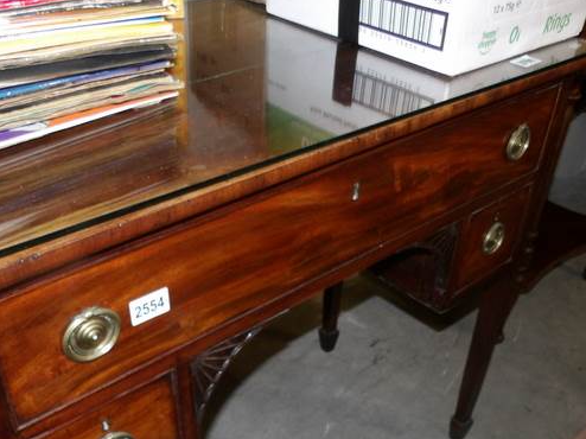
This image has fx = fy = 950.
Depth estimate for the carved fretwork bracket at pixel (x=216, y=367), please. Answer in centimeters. 107.6 cm.
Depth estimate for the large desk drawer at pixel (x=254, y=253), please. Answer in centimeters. 101.4 cm.
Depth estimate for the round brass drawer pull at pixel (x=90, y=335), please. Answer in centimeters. 90.7 cm.
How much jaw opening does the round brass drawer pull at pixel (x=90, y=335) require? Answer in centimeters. 6.2 cm.
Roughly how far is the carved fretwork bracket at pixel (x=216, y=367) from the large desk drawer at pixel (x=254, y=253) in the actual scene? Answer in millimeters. 145 mm.
